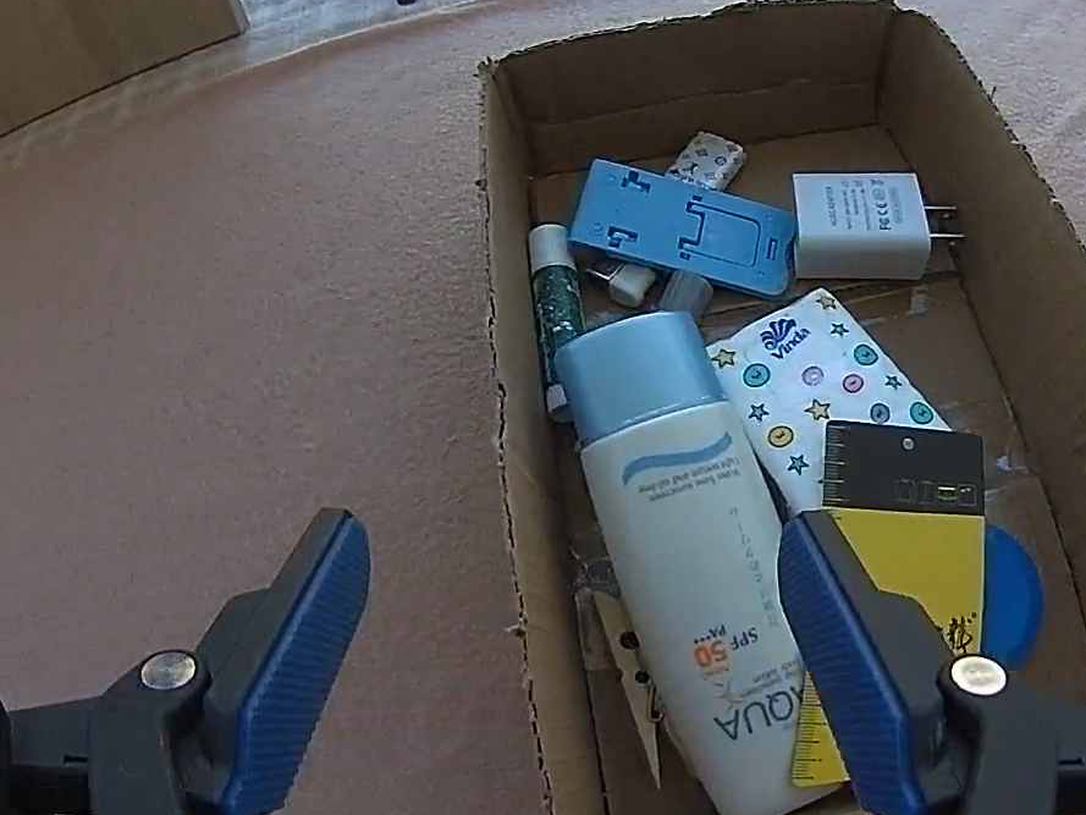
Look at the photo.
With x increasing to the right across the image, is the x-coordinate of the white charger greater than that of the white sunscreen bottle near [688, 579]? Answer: yes
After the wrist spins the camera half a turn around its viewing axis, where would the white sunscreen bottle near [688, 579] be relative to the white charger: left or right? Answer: right
